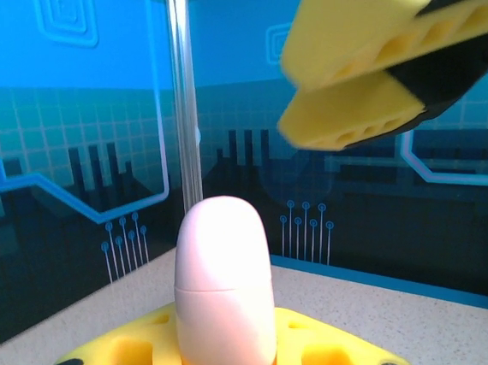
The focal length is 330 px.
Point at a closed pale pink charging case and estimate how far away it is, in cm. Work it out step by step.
Pixel: (225, 300)
Edge pixels: (176, 306), (273, 298)
Size in the image = sqrt((273 - 176)**2 + (306 - 298)**2) = 97 px
Actual size ~ 1.9 cm
Distance from the camera = focal length * actual size / size in the image = 330 * 1.9 / 97 = 6.5 cm
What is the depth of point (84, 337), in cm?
54.4
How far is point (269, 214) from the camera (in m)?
0.81
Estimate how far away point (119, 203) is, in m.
0.72
